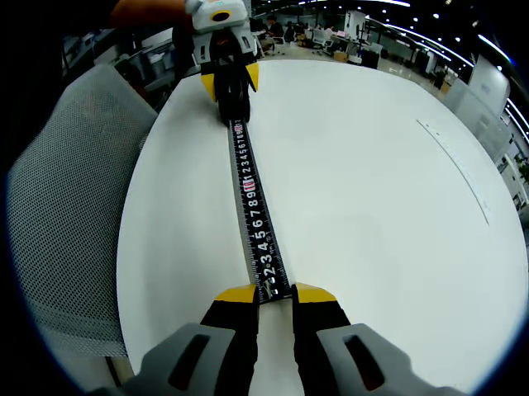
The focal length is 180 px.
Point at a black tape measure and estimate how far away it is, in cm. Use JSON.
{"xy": [261, 249], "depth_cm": 13.2}
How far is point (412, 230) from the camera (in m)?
0.15
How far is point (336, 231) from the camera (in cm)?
15.2
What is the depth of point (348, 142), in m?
0.22
